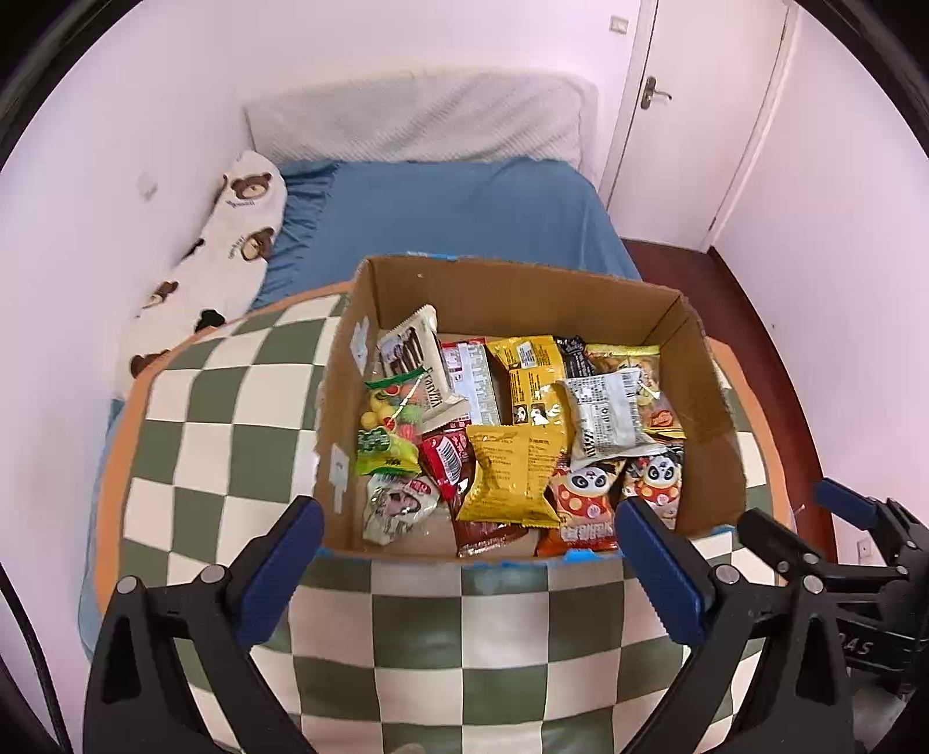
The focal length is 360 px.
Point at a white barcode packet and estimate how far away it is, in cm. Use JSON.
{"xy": [607, 420], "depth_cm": 28.7}
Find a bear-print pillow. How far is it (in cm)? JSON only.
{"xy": [220, 261], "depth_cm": 87.1}
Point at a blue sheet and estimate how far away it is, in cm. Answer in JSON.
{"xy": [464, 215], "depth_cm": 107.3}
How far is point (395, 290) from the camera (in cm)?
33.1
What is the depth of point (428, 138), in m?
1.22
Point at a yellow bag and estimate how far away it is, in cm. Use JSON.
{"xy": [513, 478], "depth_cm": 27.0}
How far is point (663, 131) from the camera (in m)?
1.17
